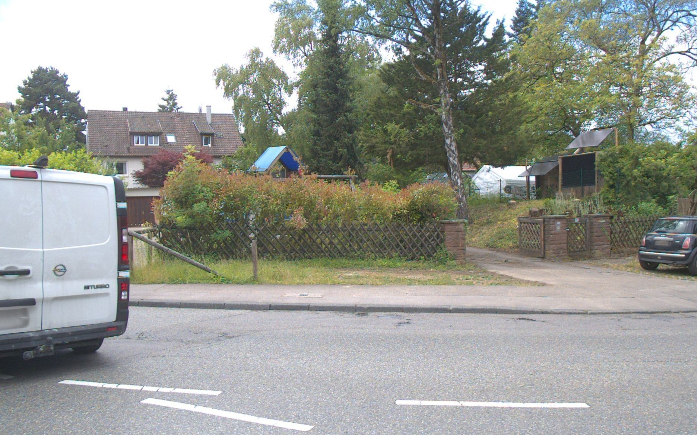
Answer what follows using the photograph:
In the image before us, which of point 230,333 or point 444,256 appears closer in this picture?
point 230,333

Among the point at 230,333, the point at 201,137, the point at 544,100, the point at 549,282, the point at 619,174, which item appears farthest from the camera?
the point at 201,137

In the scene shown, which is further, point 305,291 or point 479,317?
point 305,291

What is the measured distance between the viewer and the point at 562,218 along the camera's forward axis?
17219 mm

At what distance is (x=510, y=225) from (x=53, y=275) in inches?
720

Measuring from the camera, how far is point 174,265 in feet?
44.5

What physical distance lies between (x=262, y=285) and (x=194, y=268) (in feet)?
6.11

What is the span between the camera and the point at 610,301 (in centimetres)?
1079

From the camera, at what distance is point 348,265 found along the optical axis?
49.4 feet

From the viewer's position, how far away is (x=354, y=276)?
13552 mm

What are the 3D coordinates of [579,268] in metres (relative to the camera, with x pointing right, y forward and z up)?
(5.97, 15.49, -1.26)

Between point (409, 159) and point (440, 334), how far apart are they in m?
16.4

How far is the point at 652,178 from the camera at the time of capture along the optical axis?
21.2 meters

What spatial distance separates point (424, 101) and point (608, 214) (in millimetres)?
8532

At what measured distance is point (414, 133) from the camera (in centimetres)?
2732

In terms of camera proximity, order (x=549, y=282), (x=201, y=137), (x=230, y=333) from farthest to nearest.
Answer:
(x=201, y=137), (x=549, y=282), (x=230, y=333)

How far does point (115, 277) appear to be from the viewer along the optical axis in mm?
5912

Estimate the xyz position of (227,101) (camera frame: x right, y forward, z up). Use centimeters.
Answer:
(-849, 4232, 779)

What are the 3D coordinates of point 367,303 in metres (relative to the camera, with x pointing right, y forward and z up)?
(0.32, 10.27, -1.40)

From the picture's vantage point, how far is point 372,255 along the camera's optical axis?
51.2 feet

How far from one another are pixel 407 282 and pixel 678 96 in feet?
63.6

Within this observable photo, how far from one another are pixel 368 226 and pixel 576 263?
5850 millimetres

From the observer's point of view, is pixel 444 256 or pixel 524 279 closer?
pixel 524 279
